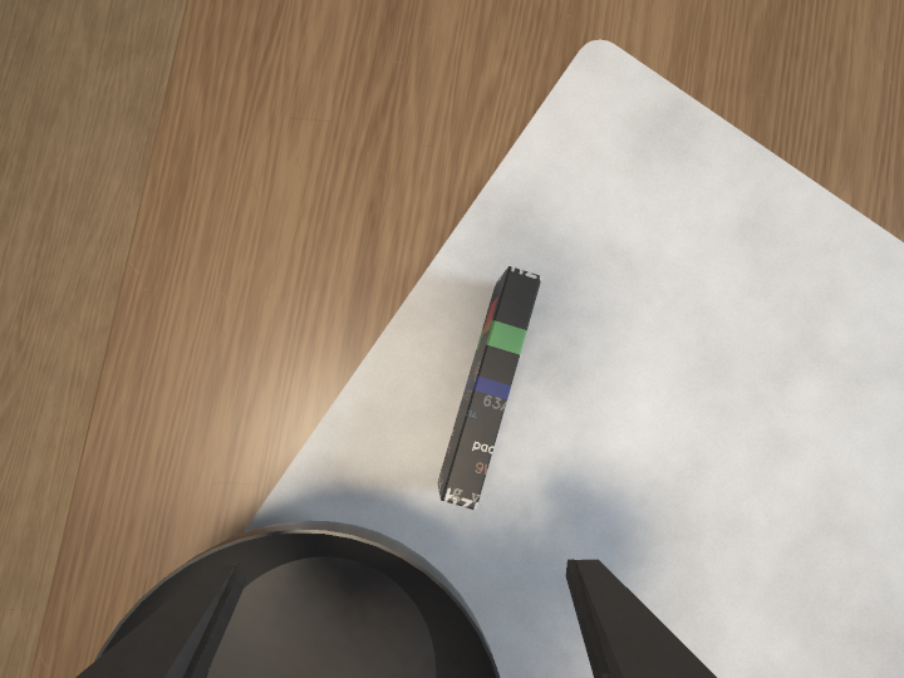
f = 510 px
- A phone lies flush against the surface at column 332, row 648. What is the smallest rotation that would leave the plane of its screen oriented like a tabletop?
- 0 deg.
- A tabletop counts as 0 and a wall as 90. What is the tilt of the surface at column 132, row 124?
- 0 deg.
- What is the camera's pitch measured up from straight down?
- 6 deg.
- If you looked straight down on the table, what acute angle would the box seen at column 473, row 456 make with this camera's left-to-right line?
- 73 deg.
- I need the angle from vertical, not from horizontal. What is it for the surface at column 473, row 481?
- 90 deg.
